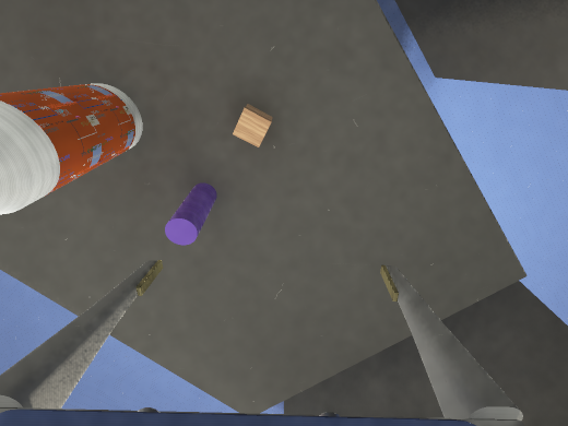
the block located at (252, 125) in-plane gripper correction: left 3.2 centimetres; up 3.8 centimetres
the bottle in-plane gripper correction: left 14.1 centimetres; up 4.0 centimetres
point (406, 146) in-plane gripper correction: right 12.8 centimetres; up 1.1 centimetres
